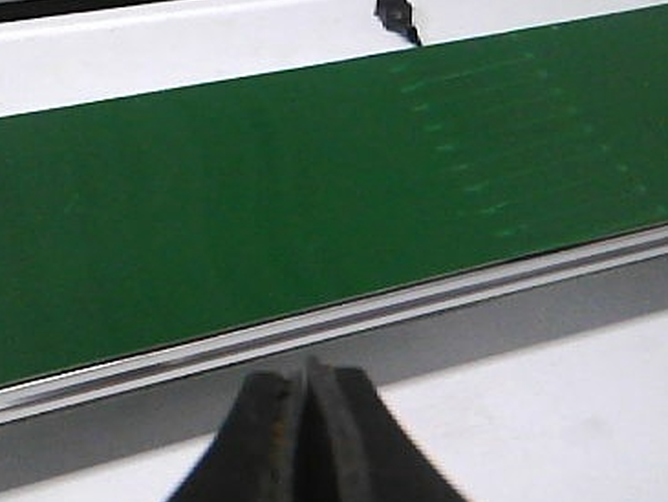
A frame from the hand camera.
* **range to pixel (x=603, y=193):** 41 cm
* **viewer distance to pixel (x=52, y=286):** 35 cm
* **pixel (x=527, y=363) distance to camera:** 43 cm
* **3D distance between pixel (x=194, y=132) and pixel (x=603, y=193):** 19 cm
